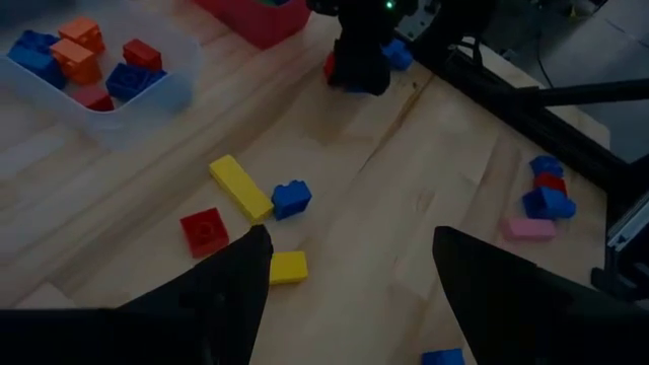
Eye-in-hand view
### Question for the scene: gripper goes 100 millimetres ahead in its facing direction — is the orange block @ [79, 30] still beyond it? Answer in JSON.
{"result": true}

### How far does the camera sit from the yellow block @ [235, 181], in millimeters? A rough figure will do. Answer in JSON.
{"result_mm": 317}

### How far must I translate sideways so my jaws align with the yellow block @ [235, 181], in millimeters? A rough figure will do. Answer in JSON. Use signs: + is right.
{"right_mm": -99}

### Which way is the blue block @ [291, 196] from the fingertips, left or right, and how far, in millimeters? A rough figure will do. Answer in JSON. Positive means right.
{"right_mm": -44}

### Report the horizontal and vertical correction that brings the gripper in line with the orange block @ [79, 30]. (Unit: millimeters) A rough figure will do. Answer in JSON. Use signs: + is right and down.
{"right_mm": -261, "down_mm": -90}

### Fingertips to the small red block @ [204, 227], what's the distance, in millimeters? A rough figure will do. Answer in JSON.
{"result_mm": 203}

### Please estimate how far the blue block @ [291, 196] lies ahead of the gripper tips along its pointing axis. (Unit: millimeters) A rough figure will do. Answer in JSON.
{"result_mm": 188}

